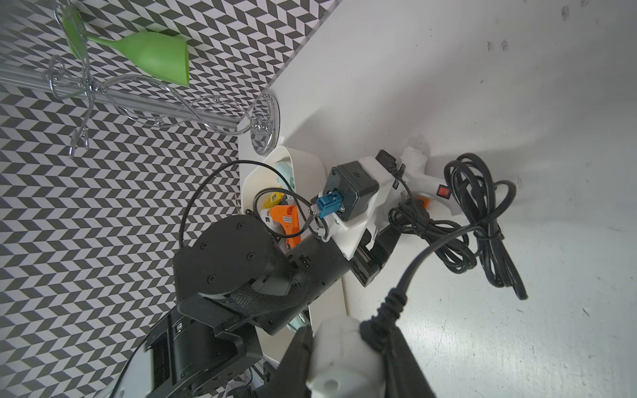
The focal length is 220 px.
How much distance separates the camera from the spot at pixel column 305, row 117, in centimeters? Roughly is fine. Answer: Roughly 45 centimeters from the viewpoint.
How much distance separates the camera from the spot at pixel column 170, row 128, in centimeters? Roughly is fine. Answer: Roughly 70 centimeters from the viewpoint.
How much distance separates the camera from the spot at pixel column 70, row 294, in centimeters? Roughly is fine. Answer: Roughly 55 centimeters from the viewpoint.
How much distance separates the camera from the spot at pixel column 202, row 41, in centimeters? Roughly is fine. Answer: Roughly 46 centimeters from the viewpoint.
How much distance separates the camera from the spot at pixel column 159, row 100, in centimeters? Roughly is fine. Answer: Roughly 66 centimeters from the viewpoint.
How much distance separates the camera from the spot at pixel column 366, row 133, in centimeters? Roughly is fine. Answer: Roughly 33 centimeters from the viewpoint.
